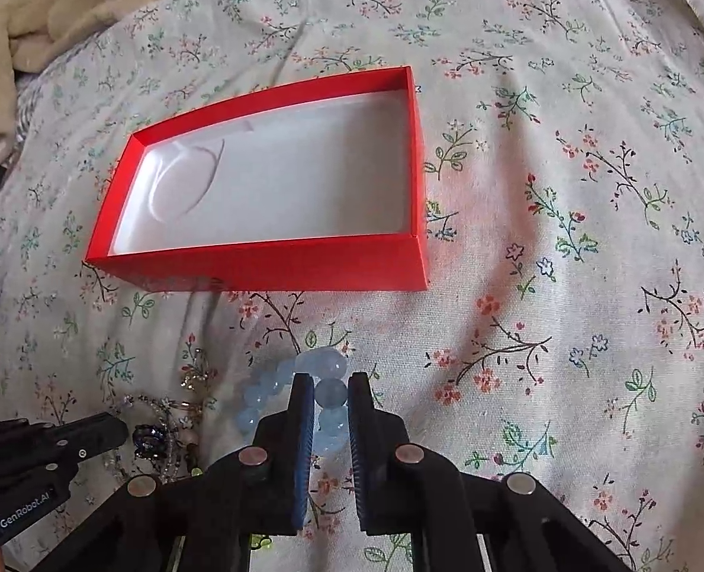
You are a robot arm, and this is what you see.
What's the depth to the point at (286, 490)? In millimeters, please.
68 millimeters

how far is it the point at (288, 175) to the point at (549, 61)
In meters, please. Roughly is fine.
0.21 meters

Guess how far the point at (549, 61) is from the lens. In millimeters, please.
202 millimeters

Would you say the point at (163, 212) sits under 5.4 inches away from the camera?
no

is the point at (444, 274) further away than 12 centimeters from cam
yes

